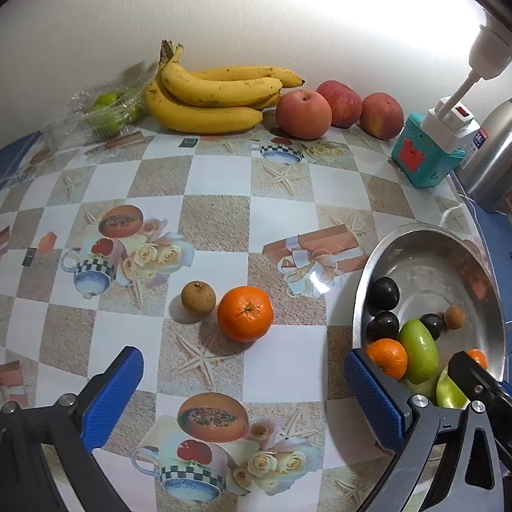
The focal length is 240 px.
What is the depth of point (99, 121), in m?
0.25
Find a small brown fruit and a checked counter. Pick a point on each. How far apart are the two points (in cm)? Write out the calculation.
Small brown fruit: at (198, 297), depth ≈ 17.2 cm
Checked counter: at (217, 189), depth ≈ 23.2 cm
Gap across the image ≈ 10.3 cm
Depth gap = 23.2 - 17.2 = 6.0 cm
Distance = √(gap across the image² + depth gap²) = √(10.3² + 6.0²) = 11.9 cm
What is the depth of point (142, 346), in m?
0.18
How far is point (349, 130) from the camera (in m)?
0.29
